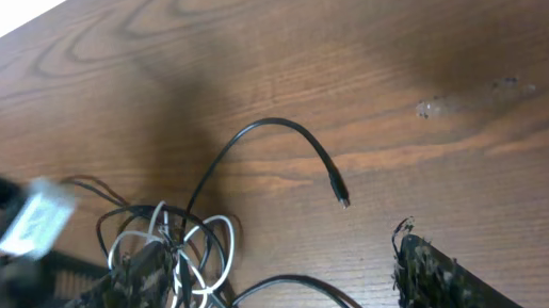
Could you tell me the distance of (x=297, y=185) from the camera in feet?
1.044

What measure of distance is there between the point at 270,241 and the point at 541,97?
0.797ft

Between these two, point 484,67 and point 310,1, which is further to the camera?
point 310,1

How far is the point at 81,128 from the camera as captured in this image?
47.0cm

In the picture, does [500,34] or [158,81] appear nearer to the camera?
[500,34]

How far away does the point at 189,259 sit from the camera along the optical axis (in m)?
0.355

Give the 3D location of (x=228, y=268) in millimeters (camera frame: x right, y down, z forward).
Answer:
(-44, 109, 334)

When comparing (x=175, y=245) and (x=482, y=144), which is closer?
(x=482, y=144)

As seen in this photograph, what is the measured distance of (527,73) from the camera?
0.253 m

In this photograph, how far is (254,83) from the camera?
1.176ft

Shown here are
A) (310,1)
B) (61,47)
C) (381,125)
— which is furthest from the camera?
(61,47)

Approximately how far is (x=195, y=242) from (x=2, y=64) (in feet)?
1.718

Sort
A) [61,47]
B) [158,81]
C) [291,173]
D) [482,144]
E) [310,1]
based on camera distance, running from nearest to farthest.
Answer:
[482,144] < [291,173] < [310,1] < [158,81] < [61,47]

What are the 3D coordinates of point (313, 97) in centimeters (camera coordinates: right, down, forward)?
(3.7, -5.3, 32.6)

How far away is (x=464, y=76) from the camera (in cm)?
27.1

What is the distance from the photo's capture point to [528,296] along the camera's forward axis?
23.2 centimetres

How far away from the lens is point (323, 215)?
30.3 cm

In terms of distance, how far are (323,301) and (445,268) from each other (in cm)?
24.0

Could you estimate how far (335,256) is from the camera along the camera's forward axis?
0.961 ft

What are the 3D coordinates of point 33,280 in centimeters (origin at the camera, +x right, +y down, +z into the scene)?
(-16.1, 8.5, 23.1)

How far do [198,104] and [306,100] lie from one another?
0.129 meters

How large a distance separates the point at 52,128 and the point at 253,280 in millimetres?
383

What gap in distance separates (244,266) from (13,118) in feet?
1.575
